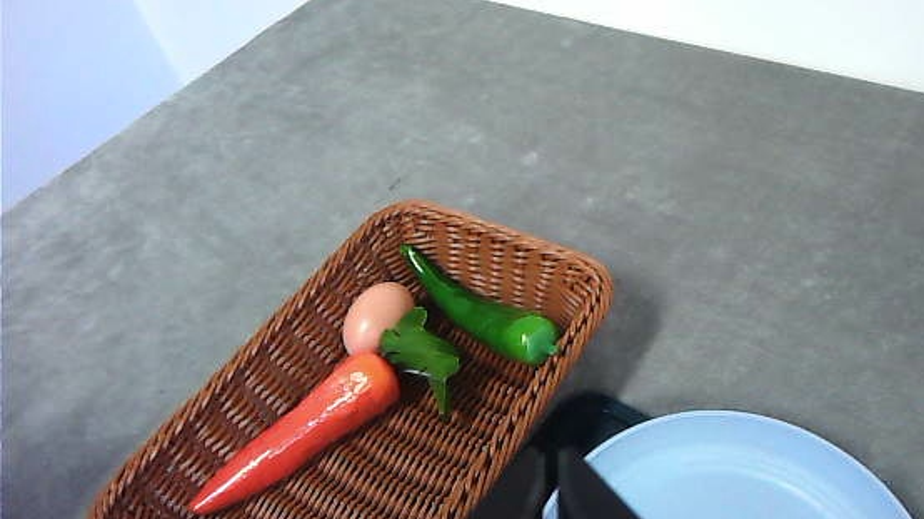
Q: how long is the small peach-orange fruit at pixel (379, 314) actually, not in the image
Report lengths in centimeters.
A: around 5.5 cm
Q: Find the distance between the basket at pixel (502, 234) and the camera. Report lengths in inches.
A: around 19.8 in
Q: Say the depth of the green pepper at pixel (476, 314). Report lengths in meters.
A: around 0.483 m
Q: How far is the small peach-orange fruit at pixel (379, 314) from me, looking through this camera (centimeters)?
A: around 48.4 cm
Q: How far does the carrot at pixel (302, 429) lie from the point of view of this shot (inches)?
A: around 17.6 in
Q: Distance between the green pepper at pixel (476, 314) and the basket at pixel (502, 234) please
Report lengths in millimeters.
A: around 59 mm
